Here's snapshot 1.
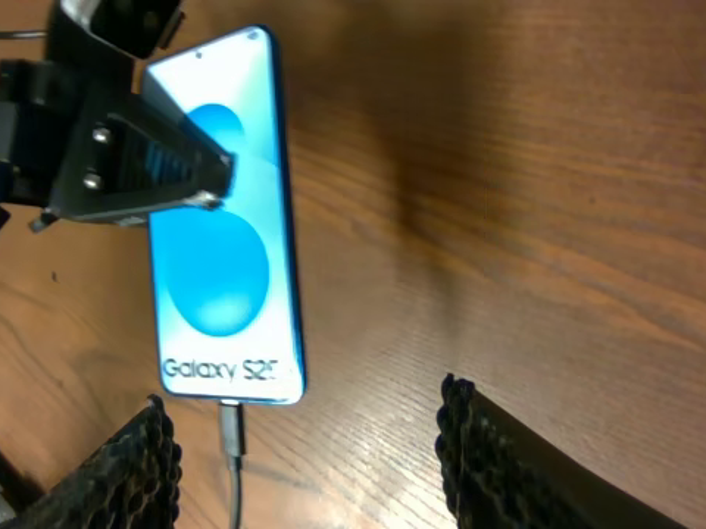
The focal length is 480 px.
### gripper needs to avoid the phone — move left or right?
right

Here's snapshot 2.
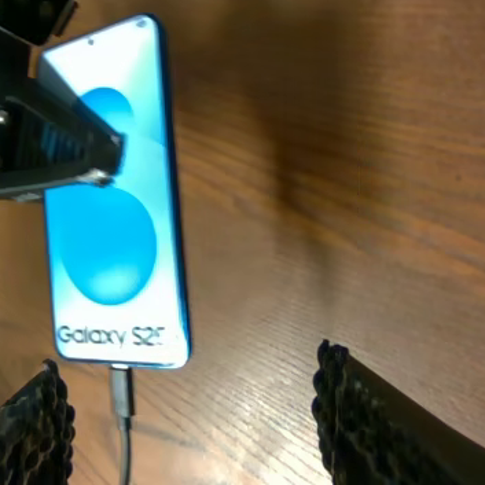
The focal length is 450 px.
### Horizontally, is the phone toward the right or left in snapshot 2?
left

